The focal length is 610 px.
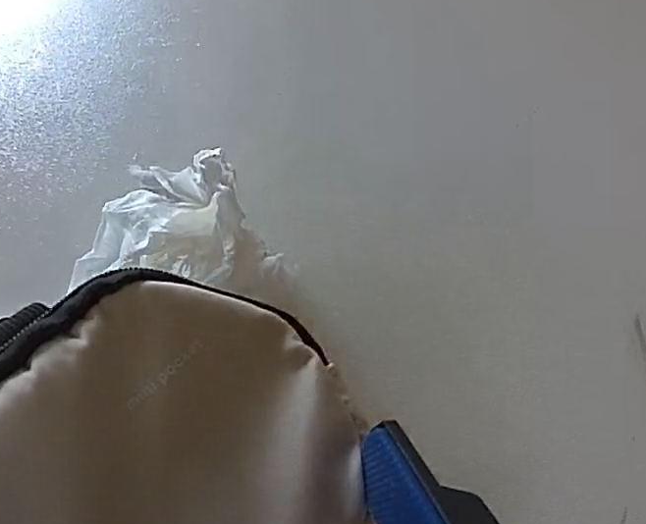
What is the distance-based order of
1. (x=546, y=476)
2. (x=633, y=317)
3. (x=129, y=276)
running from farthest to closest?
(x=633, y=317) → (x=546, y=476) → (x=129, y=276)

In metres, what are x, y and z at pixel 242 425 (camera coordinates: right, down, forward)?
(-0.014, 0.031, 0.111)

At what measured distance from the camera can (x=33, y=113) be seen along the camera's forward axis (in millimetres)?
243

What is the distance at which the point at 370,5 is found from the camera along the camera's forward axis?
279 mm

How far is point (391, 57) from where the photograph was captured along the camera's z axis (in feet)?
0.857

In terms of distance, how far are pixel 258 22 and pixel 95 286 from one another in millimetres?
199

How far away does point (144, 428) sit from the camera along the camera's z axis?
101 millimetres

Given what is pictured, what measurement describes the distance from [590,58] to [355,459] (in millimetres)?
241

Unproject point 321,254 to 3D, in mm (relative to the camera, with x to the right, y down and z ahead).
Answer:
(0, -3, 211)

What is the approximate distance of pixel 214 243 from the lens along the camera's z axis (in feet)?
0.569

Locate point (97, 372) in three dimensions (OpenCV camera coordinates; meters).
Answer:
(-0.040, 0.020, 0.102)

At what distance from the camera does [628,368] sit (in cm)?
19.5

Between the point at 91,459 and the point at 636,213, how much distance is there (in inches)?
8.74

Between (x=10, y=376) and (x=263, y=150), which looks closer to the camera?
(x=10, y=376)

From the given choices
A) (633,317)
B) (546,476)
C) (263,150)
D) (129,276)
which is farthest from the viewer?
(263,150)

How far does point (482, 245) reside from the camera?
216 mm

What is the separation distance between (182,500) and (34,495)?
0.085 feet

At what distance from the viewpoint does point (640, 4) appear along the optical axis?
0.972 feet

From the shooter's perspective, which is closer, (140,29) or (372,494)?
(372,494)

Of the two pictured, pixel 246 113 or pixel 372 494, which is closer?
pixel 372 494

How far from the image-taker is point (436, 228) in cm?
21.8

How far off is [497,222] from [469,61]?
0.280ft
